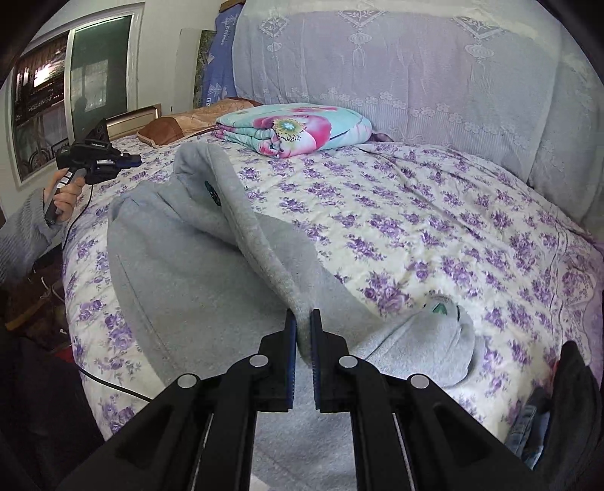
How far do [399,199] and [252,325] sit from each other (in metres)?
0.47

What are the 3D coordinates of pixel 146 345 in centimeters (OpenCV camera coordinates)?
(-16.3, 9.2, 18.7)

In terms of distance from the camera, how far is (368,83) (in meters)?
0.67

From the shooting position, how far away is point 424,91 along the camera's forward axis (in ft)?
1.79

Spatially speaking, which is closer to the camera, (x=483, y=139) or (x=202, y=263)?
(x=202, y=263)

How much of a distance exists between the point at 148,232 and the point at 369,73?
875 mm

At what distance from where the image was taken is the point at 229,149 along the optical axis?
0.64m

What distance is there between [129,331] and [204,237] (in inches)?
6.29

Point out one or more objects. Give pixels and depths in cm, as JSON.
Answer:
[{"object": "purple-flowered bedspread", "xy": [415, 226], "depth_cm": 42.9}]

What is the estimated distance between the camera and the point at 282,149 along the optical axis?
57.0cm

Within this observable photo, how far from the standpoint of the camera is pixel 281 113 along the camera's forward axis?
0.67 metres

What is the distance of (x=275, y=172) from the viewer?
0.54 m

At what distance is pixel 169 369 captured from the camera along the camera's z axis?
0.17 metres

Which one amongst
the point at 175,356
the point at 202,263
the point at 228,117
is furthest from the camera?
the point at 228,117

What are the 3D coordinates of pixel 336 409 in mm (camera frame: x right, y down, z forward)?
(11, 51, 66)

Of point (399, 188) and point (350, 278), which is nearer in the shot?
point (350, 278)

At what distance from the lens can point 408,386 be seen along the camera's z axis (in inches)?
2.52

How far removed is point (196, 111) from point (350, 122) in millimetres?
689
